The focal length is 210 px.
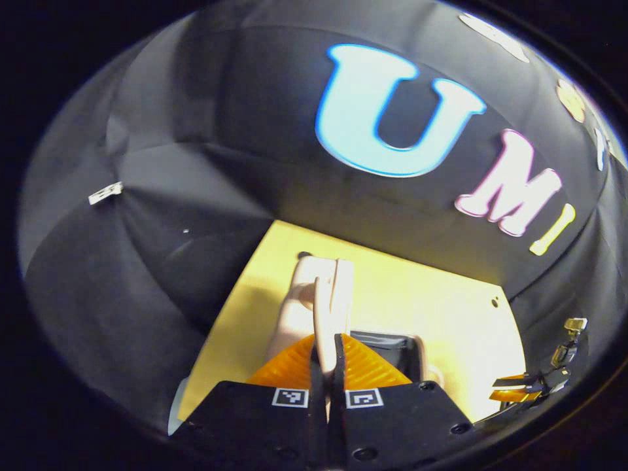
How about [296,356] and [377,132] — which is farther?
[377,132]

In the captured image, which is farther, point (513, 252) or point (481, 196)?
point (513, 252)

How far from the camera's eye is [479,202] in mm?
435

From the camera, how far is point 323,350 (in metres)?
0.098

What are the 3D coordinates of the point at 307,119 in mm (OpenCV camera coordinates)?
(-21, -276, 383)

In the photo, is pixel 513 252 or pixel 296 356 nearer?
pixel 296 356

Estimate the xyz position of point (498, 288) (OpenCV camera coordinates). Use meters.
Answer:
(0.910, 0.297, 0.717)

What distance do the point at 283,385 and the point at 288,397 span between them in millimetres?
14

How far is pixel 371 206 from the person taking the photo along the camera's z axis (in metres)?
0.557

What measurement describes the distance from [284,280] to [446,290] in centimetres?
59.3

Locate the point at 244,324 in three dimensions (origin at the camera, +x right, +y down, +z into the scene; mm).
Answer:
(-175, 242, 456)

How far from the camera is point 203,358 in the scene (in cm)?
35.3

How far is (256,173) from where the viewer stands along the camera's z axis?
547mm

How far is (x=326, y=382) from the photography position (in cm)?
7.8

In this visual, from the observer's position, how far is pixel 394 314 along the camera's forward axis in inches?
21.74

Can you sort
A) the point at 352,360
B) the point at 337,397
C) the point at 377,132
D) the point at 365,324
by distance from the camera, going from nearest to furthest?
the point at 337,397 < the point at 352,360 < the point at 377,132 < the point at 365,324

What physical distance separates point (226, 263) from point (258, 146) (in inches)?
20.97

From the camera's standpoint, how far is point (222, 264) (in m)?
0.773

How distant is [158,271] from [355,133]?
699 millimetres

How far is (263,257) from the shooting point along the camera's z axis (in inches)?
25.31

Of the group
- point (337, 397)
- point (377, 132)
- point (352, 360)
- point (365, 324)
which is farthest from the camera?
point (365, 324)

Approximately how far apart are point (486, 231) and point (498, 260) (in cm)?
21.2

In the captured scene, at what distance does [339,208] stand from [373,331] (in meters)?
0.382
